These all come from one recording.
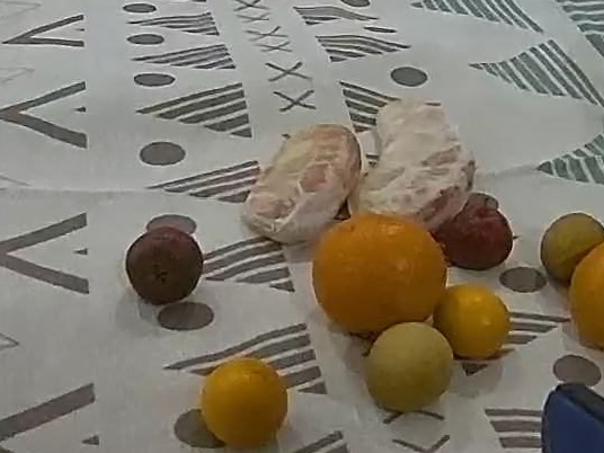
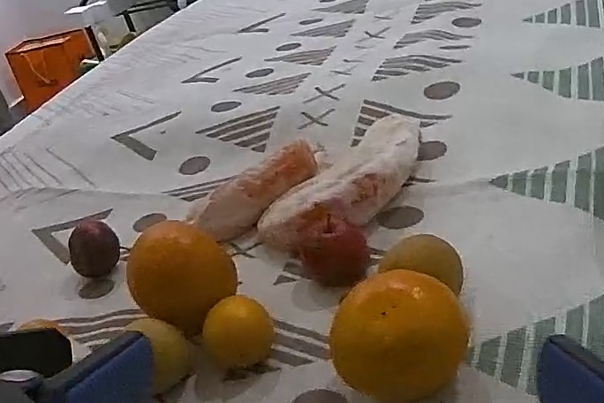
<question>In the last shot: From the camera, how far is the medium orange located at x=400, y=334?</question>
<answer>174 millimeters</answer>
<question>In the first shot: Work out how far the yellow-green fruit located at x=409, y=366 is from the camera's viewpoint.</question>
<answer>241 millimeters</answer>
